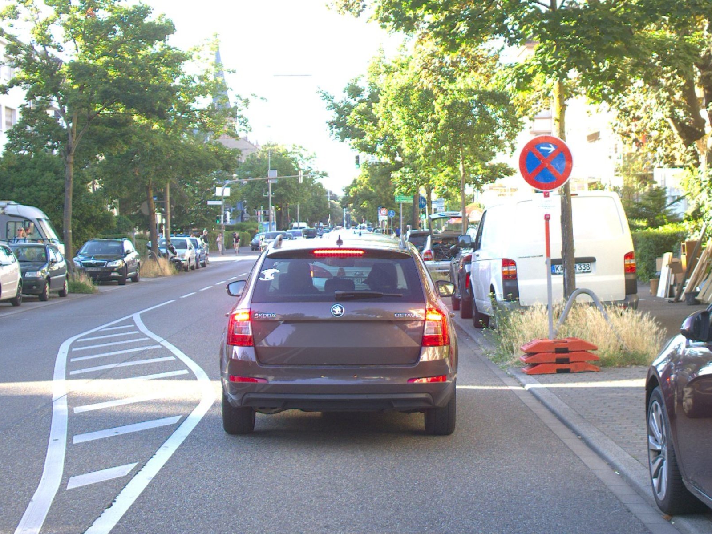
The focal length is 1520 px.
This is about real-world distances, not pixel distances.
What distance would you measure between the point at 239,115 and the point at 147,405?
1787 inches

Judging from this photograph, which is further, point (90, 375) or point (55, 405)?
point (90, 375)

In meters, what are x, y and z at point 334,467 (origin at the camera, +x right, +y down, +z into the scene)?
(-0.14, 1.30, 9.99)

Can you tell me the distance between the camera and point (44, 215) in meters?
58.4

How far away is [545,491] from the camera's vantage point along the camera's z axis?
9.06 m

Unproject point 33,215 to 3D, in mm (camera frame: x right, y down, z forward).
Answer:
(-12339, -1946, 58425)

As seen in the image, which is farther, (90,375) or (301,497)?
(90,375)

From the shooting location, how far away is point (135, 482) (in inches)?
365

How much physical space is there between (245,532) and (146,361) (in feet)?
33.3

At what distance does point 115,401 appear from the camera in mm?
13672

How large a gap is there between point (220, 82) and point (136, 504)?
48.0 meters

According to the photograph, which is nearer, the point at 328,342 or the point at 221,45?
the point at 328,342

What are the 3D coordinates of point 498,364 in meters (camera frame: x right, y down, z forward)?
(1.66, 1.13, 17.72)

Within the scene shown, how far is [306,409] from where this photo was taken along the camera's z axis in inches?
407

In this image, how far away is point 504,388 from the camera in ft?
49.5

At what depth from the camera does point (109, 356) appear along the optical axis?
18.8 m

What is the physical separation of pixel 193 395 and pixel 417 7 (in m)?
5.67

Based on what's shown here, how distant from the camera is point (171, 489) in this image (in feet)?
29.6

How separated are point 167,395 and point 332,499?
5.65 m

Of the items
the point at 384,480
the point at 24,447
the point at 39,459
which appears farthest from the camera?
the point at 24,447

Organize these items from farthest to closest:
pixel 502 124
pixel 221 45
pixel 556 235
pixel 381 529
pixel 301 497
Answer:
pixel 221 45 > pixel 502 124 > pixel 556 235 > pixel 301 497 > pixel 381 529

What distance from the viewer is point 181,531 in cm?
782

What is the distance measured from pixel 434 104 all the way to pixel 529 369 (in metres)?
19.5
